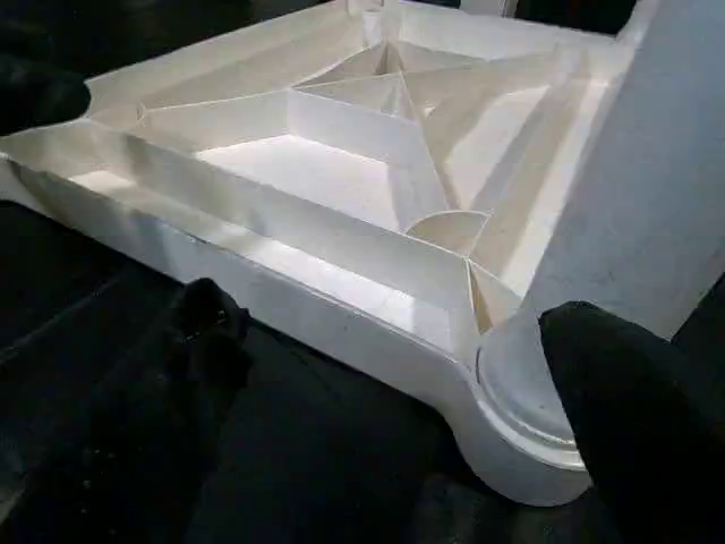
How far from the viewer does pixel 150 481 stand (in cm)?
6.4

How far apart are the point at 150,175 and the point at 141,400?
0.833 feet

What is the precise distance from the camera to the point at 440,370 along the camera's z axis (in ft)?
0.53

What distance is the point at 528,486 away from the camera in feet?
0.55

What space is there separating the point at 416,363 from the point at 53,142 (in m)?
0.27

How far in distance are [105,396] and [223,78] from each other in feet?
1.22

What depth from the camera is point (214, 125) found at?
32.8 cm

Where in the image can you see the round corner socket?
(526,419)

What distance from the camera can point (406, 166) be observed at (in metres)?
0.32

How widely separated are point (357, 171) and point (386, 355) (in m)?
0.18

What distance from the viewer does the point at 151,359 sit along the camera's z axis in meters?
0.07

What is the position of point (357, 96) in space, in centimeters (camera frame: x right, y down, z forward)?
(-0.4, -14.6, 36.2)

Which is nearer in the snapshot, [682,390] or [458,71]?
[682,390]

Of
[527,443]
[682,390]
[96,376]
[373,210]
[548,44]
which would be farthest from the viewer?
[548,44]

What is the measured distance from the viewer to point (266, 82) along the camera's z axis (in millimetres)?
411

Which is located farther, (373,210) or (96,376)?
(373,210)

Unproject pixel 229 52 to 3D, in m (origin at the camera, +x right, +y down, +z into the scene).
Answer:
(-0.115, -0.193, 0.383)

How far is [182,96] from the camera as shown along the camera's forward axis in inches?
13.63
